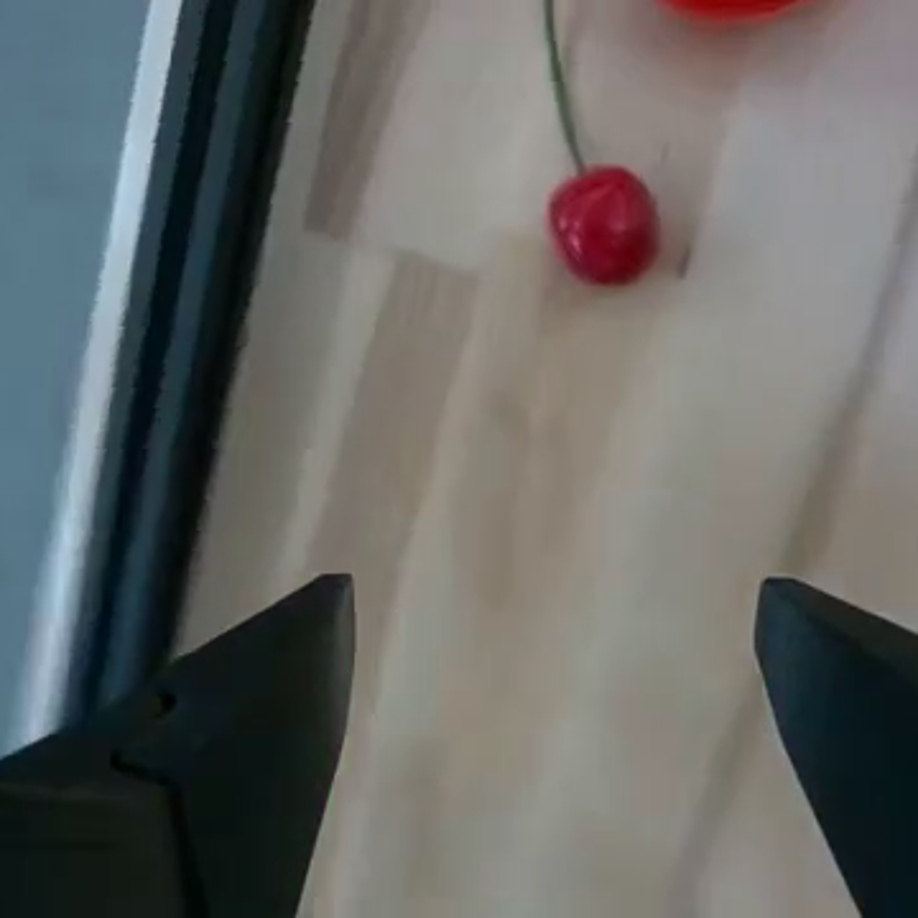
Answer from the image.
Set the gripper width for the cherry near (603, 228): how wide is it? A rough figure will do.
Approx. 2 cm
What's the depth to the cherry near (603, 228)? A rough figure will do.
Approx. 16 cm
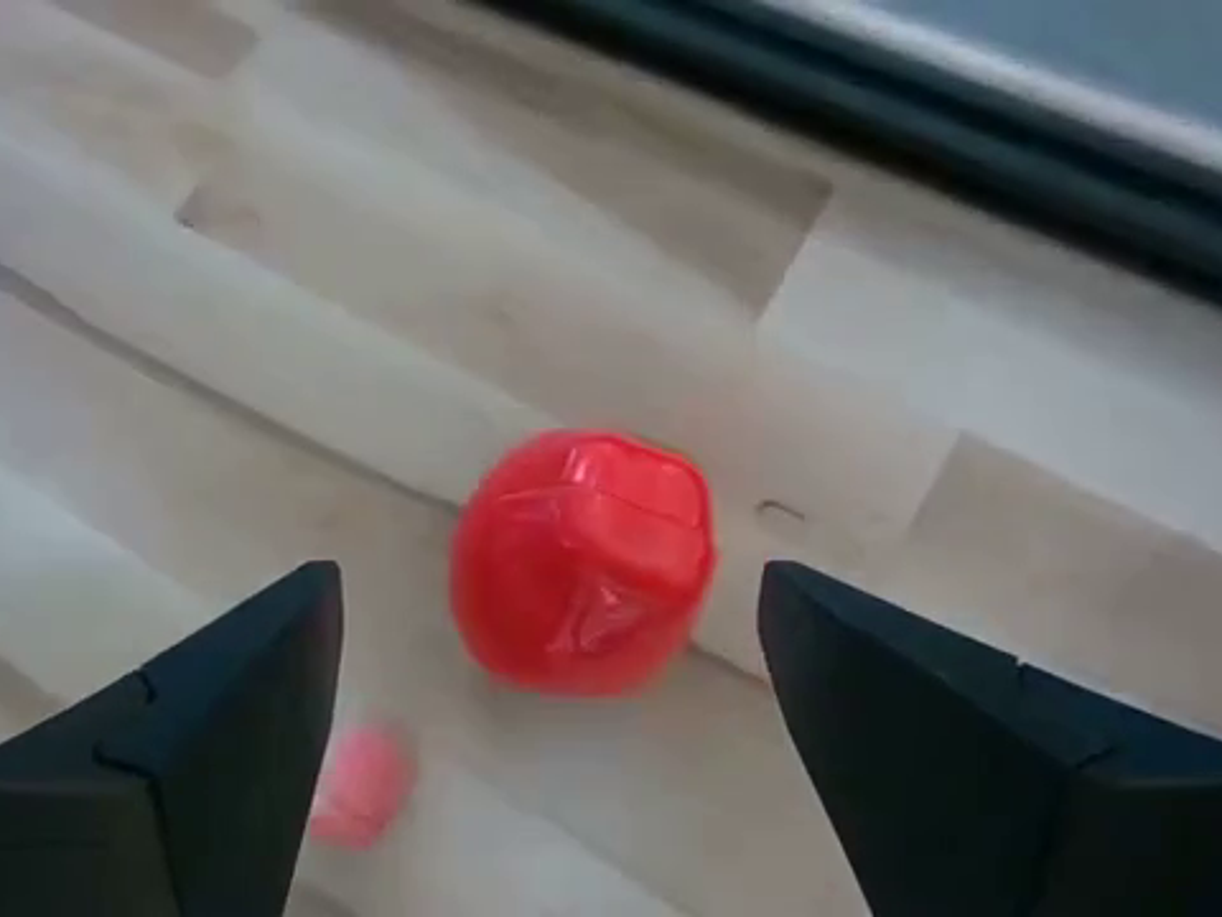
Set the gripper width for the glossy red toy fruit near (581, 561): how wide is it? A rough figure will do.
Approx. 5 cm
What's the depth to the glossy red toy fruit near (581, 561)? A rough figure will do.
Approx. 16 cm
